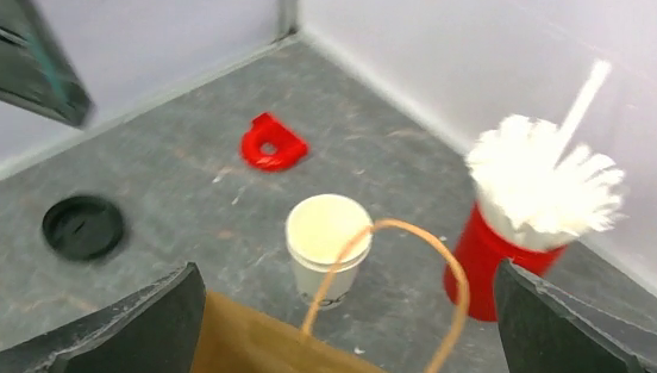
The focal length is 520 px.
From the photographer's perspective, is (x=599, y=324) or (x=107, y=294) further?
(x=107, y=294)

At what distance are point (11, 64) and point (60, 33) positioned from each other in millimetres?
614

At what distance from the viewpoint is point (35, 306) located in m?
0.60

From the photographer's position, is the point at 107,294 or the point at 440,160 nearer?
the point at 107,294

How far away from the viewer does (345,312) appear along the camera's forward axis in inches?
24.15

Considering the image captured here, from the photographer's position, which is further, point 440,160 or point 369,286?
point 440,160

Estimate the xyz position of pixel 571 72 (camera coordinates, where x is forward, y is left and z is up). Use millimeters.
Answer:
(640, -307, 143)

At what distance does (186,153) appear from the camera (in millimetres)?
769

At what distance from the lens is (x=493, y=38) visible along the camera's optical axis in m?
0.70

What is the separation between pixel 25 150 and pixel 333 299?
20.22 inches

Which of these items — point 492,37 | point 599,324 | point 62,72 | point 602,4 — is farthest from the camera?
point 492,37

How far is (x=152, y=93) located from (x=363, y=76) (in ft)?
1.16

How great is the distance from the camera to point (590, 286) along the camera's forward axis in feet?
2.16

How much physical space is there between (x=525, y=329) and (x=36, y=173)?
75.5 centimetres

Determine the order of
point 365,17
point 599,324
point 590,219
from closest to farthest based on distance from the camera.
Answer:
point 599,324 < point 590,219 < point 365,17

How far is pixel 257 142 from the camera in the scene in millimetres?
777

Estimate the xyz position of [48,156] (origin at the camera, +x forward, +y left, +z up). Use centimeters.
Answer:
(74.6, 39.4, 4.1)

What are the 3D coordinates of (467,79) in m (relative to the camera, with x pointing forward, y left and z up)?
(0.769, -0.208, 0.159)

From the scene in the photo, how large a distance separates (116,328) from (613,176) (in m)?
0.52

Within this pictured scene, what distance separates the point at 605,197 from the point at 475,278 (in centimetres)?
16.6

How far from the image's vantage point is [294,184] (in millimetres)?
743

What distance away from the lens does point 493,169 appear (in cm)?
48.9

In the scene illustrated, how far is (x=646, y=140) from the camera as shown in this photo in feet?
1.98
